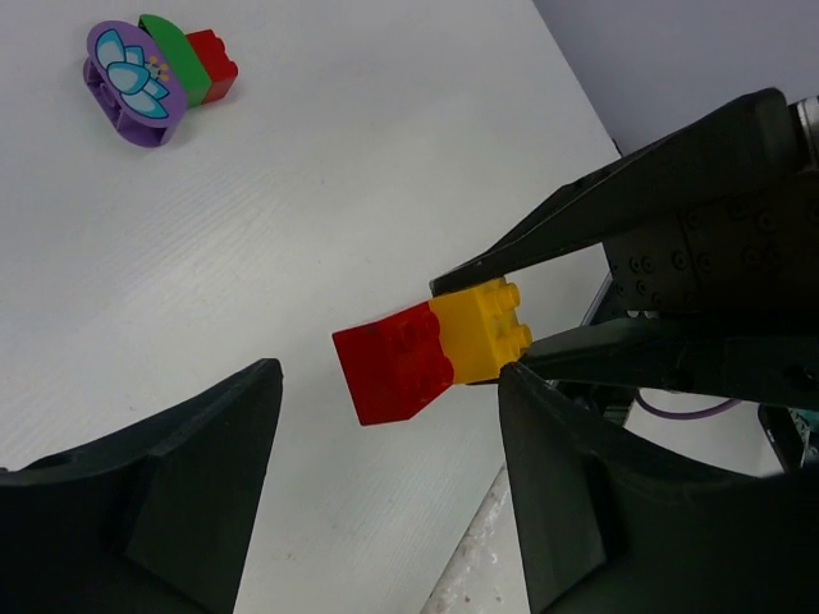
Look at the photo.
Query: lateral offset of the yellow brick seen at column 484, row 338 from the gripper fingers?
Result: 3.2 centimetres to the right
Query: How far is the green brick seen at column 172, row 41 displaced sideways from the gripper fingers?
Result: 13.4 centimetres to the left
Query: How far does the TCP still need to travel forward to reach the level of the yellow brick seen at column 484, row 338?
Result: approx. 1.8 centimetres
